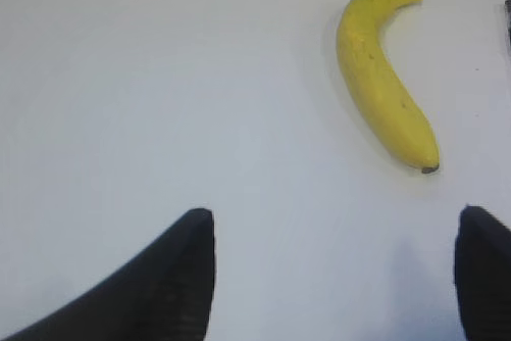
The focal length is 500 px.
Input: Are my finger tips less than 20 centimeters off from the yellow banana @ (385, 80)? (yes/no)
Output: No
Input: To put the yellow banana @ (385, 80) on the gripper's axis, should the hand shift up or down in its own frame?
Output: Down
